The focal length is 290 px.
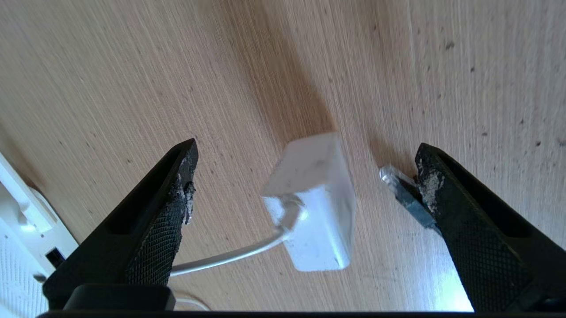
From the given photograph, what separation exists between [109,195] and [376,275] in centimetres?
22.6

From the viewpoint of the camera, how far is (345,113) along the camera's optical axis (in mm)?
158

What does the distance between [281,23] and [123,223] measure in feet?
0.389

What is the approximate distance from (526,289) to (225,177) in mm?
169

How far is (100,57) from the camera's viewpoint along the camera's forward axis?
18.4cm

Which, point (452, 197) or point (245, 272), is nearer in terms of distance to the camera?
point (452, 197)

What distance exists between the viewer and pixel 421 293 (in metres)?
0.204

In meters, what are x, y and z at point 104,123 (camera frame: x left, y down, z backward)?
(0.130, -0.029, -0.210)

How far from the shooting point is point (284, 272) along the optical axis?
23.2 cm

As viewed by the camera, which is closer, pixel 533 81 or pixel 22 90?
pixel 533 81

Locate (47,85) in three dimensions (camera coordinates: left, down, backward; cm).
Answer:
(17.1, -5.7, -20.8)

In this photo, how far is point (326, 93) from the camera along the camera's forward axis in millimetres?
156

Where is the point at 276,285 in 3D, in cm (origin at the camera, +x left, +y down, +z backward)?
(0.5, 10.4, -24.3)

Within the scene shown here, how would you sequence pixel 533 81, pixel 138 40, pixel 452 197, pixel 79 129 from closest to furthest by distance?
1. pixel 452 197
2. pixel 533 81
3. pixel 138 40
4. pixel 79 129

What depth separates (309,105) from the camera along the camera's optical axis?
162 millimetres

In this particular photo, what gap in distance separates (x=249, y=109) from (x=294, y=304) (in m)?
0.175

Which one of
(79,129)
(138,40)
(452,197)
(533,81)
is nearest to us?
(452,197)

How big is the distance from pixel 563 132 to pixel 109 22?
9.82 inches

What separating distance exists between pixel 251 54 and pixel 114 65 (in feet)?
0.314

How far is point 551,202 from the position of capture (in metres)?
0.150

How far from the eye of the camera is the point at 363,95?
0.151 metres

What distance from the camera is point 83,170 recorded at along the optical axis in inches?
9.45

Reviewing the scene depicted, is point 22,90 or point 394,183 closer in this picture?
point 394,183
